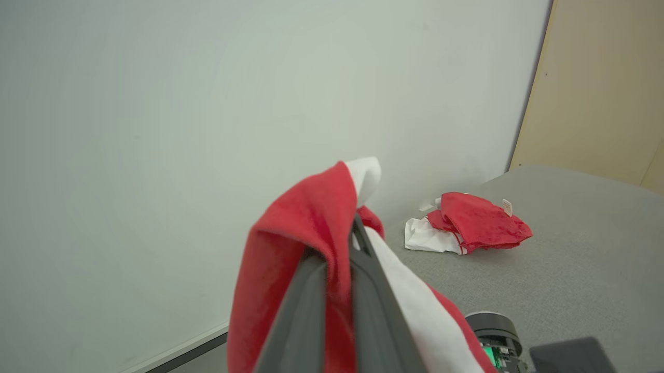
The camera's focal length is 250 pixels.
Estimate how far the point at <84, 194> lies from the point at <579, 47> in the physical scene. Reply in plain English.
Answer: Estimated: 77.3 inches.
What distance separates the point at <468, 141> from the camera? Reply in plain English.
Answer: It's roughly 47.7 inches from the lens.
Depth of the point at <370, 24> from the viewer? Reply in plain English.
Answer: Close to 27.0 inches.
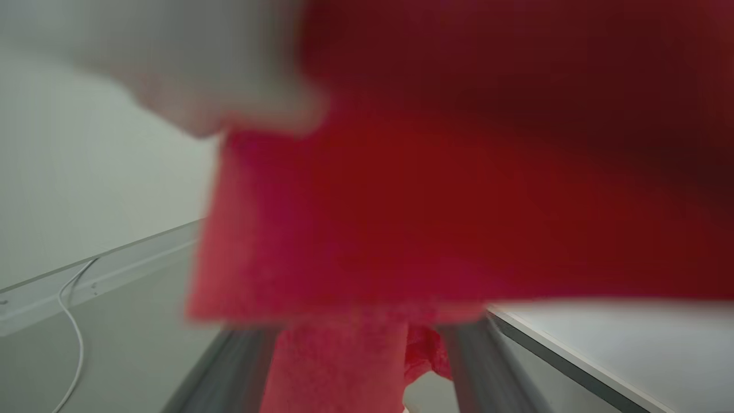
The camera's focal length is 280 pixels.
Estimate how far the point at <620, 385> lies from the point at <637, 396> in the physical scene. Reply in plain English.
Answer: Estimated: 1.7 inches.
What distance separates the point at <620, 385> from the camera? Reply in plain English.
Answer: It's roughly 20.9 inches from the lens.
Depth of the point at <637, 396> from the viewer? Reply in plain English.
Answer: Close to 20.7 inches.
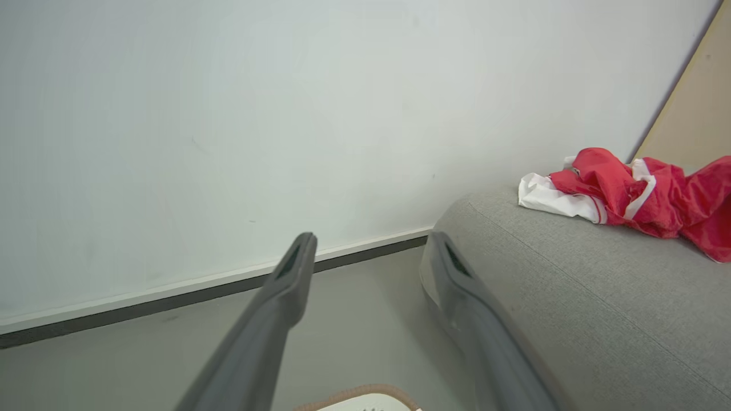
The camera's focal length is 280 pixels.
Estimate how far the point at <522, 45> lies from the point at <615, 374> in the physical scene. Reply in plain English.
Answer: Estimated: 28.9 inches.
What distance separates the point at <164, 226> from the camera? Reply in plain English.
Answer: It's roughly 20.9 inches from the lens.
Depth of the point at <401, 64> from the viewer? Reply in plain English.
Answer: Close to 22.6 inches.
